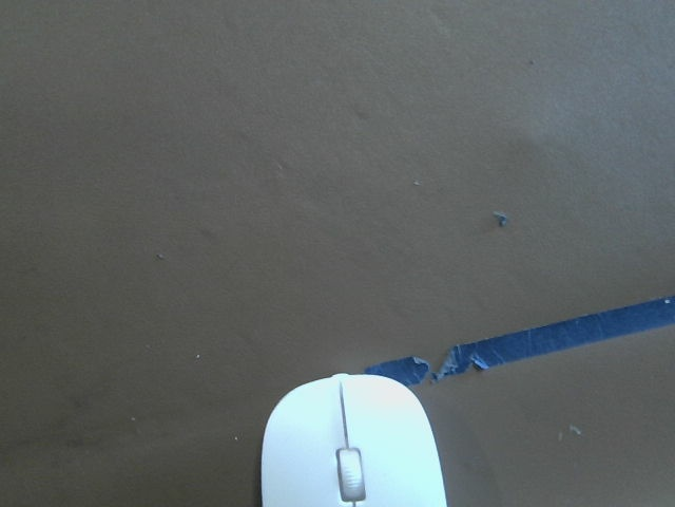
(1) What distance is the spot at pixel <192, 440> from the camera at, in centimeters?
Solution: Maybe 17.1 centimeters.
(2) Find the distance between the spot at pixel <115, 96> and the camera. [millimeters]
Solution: 169 millimeters from the camera.
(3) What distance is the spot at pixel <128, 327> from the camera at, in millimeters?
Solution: Depth: 171 millimeters.
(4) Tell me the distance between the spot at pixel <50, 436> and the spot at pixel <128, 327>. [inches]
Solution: My estimate is 1.8 inches.
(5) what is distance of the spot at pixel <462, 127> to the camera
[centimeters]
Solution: Roughly 17.1 centimeters from the viewpoint.
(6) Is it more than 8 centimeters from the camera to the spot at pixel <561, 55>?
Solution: yes
